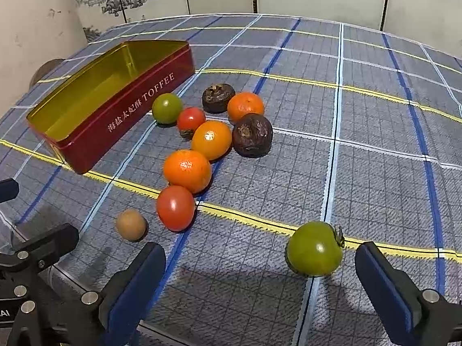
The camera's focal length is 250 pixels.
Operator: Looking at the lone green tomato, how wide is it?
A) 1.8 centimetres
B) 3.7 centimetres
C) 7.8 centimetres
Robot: B) 3.7 centimetres
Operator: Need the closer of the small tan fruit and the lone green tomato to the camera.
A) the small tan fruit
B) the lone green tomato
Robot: B) the lone green tomato
